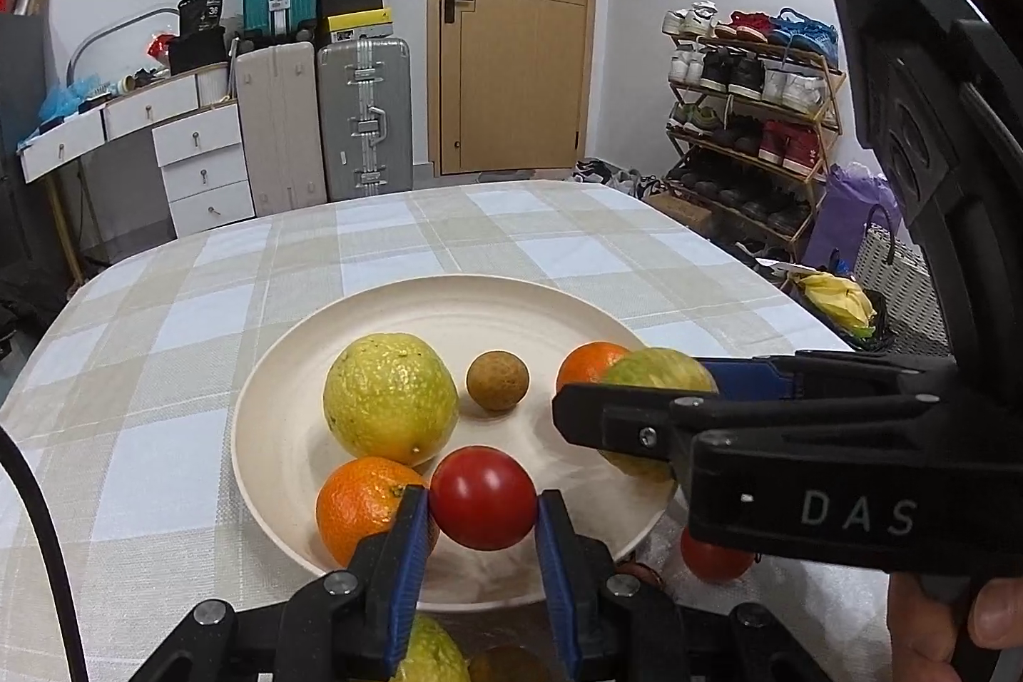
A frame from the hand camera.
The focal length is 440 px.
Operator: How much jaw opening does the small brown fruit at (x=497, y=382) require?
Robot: 3.3 cm
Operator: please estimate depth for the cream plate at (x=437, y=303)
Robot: 29.6 cm
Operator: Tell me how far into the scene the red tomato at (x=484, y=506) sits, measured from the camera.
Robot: 11.2 cm
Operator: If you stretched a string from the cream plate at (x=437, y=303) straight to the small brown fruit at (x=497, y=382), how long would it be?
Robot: 9.7 cm
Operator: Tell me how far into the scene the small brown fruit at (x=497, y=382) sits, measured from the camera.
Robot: 22.6 cm
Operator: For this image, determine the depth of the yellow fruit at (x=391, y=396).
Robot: 16.8 cm
